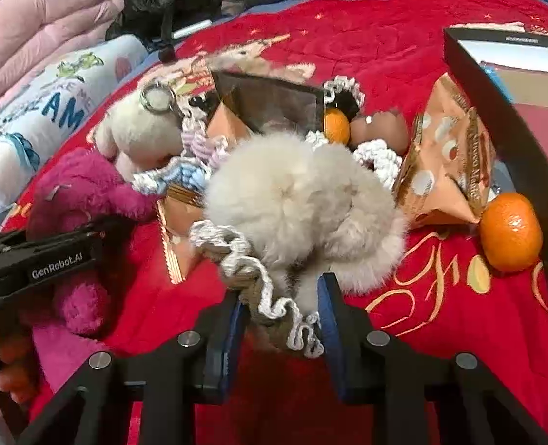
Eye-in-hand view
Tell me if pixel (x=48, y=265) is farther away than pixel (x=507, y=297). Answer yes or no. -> Yes
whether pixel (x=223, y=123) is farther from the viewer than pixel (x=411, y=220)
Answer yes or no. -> Yes
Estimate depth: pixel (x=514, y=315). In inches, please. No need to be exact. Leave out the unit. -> 4
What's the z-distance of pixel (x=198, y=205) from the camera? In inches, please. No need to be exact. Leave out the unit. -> 6
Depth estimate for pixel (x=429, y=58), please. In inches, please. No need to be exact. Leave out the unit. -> 11
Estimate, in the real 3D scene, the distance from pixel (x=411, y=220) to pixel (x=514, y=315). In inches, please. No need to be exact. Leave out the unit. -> 3
